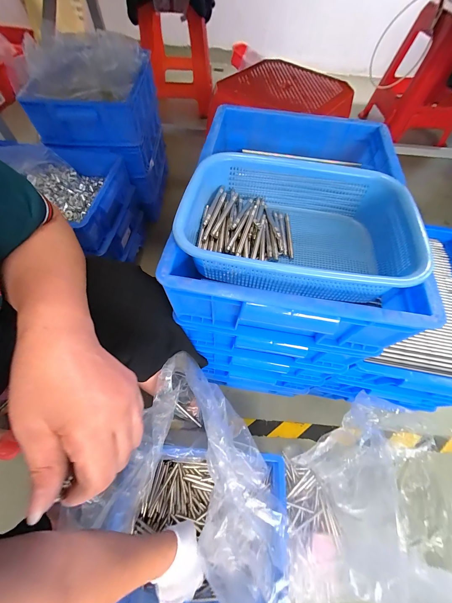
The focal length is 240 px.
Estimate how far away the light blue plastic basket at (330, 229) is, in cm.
32.4
